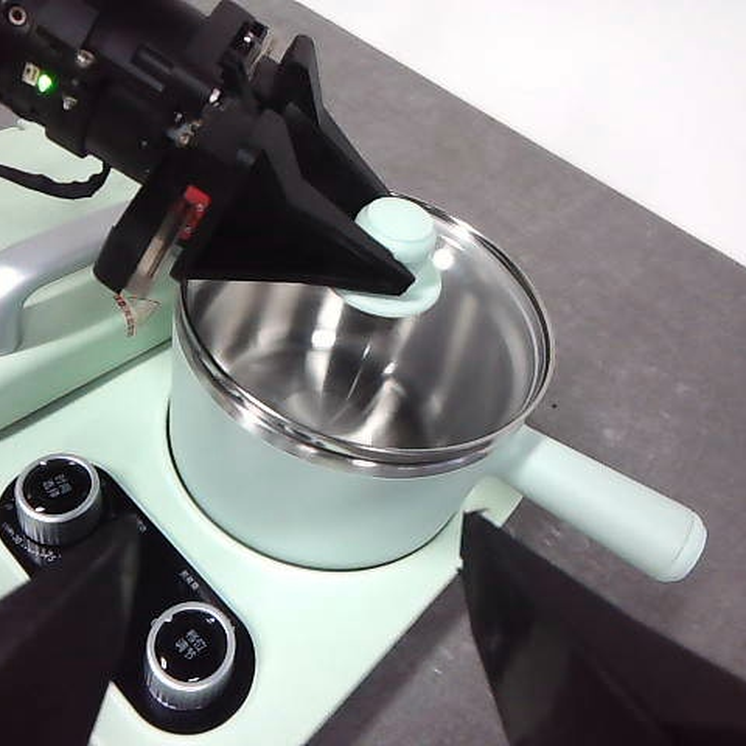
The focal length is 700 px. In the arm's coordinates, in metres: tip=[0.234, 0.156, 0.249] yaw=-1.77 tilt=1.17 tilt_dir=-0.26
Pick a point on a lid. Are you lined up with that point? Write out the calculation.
Lid: at (442, 334)
Going straight down, the gripper lands: below the image
Gap right in the image ≈ 0.082 m
Gap up in the image ≈ 0.180 m
Image right, in the arm's axes = (cos(yaw), sin(yaw)) = (cos(-1.77), sin(-1.77)) = (-0.198, -0.980)
Image up, in the arm's axes = (-sin(yaw), cos(yaw)) = (0.980, -0.198)
Move = gap right * image right + gap up * image up = 0.082 * (-0.198, -0.980) + 0.180 * (0.980, -0.198) = (0.160, -0.116) m
New position = tip + move = (0.234, 0.156) + (0.160, -0.116) = (0.394, 0.040) m
Length of the move = sqrt(0.160^2 + (-0.116)^2) = 0.198 m
Lined up (within 0.02 m)? 0.198 >= 0.02, so no
